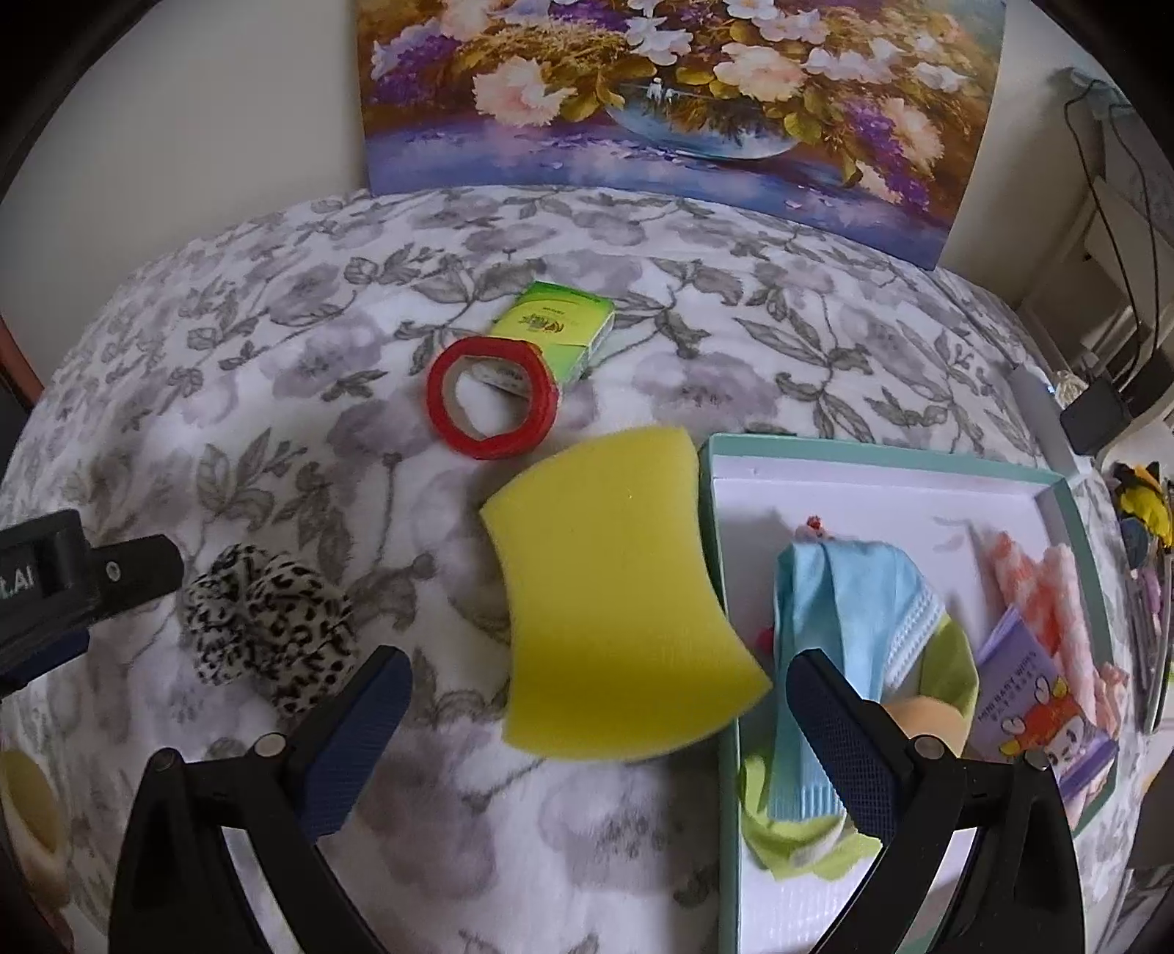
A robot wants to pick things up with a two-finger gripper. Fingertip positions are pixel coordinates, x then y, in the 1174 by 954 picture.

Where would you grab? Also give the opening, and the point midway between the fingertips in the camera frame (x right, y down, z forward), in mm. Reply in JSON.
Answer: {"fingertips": [[420, 398], [575, 427]], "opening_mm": 76, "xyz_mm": [-45, -47, 194]}

